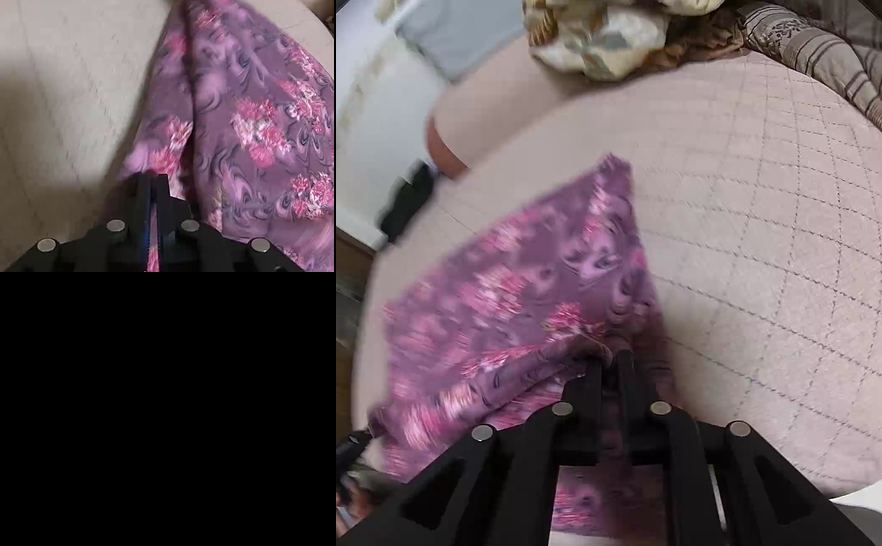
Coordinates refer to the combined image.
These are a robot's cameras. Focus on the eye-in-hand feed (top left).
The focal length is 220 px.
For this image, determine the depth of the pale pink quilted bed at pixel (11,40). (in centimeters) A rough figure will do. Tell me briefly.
It's roughly 14cm from the lens.
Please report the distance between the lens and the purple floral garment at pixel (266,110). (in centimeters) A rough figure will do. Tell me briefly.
19cm from the camera.
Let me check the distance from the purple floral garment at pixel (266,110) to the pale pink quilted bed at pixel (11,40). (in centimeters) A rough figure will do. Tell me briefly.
I get 23cm.
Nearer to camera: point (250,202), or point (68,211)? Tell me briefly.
The nearer one is point (68,211).
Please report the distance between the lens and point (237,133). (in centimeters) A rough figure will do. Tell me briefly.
Approximately 16cm.
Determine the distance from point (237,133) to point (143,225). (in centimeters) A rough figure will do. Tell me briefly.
Approximately 11cm.
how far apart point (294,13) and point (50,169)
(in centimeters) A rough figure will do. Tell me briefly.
Estimated: 55cm.
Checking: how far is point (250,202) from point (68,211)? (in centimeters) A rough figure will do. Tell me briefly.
About 13cm.
